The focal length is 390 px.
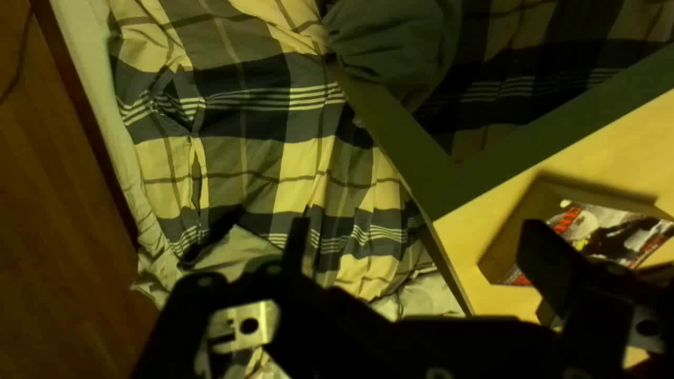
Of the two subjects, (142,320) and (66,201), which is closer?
(66,201)

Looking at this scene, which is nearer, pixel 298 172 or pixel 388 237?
pixel 298 172

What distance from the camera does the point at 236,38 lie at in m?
0.599

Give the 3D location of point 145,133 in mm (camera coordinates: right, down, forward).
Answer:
(-325, -96, 649)

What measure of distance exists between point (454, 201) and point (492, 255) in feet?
0.239

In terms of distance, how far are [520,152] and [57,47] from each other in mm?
841

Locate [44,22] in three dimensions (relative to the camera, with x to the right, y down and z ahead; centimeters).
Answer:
(-54.2, -31.2, 71.3)

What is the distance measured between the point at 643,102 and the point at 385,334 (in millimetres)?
355

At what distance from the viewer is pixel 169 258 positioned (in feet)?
2.604

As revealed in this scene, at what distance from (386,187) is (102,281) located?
1.473 m

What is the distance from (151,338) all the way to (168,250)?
770mm

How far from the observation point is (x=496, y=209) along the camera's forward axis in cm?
34.2

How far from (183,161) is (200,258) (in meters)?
0.209

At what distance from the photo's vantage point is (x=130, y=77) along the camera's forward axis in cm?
58.4

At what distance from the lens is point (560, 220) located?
1.059 ft

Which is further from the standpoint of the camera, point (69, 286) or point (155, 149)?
point (69, 286)

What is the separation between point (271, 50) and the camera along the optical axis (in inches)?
24.24

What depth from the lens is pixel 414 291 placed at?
40.59 inches

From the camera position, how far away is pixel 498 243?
14.14 inches

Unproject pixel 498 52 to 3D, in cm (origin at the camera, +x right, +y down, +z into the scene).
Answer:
(29.5, -25.5, 71.2)

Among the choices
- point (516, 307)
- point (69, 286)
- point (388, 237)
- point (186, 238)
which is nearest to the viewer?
point (516, 307)

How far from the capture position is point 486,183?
0.334m

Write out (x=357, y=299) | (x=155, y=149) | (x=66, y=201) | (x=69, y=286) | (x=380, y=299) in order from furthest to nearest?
(x=69, y=286) → (x=66, y=201) → (x=380, y=299) → (x=155, y=149) → (x=357, y=299)
